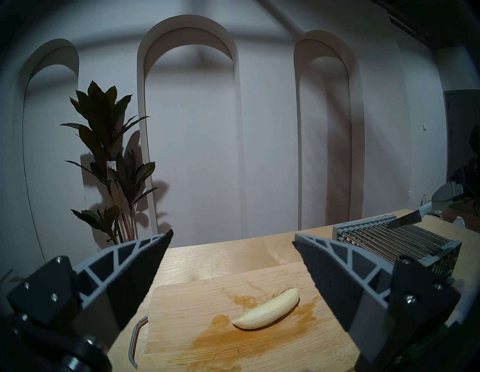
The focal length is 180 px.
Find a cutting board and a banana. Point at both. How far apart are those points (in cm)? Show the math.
Cutting board: pixel (192, 333), depth ~ 24.6 cm
Banana: pixel (269, 311), depth ~ 25.6 cm
Gap across the image ~ 12.1 cm
Depth gap = 25.6 - 24.6 = 1.0 cm
Total distance = sqrt(gap across the image**2 + depth gap**2) = sqrt(12.1**2 + 1.0**2) = 12.1 cm
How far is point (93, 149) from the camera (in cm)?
105.3
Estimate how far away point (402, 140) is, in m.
1.892
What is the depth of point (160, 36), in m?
1.391
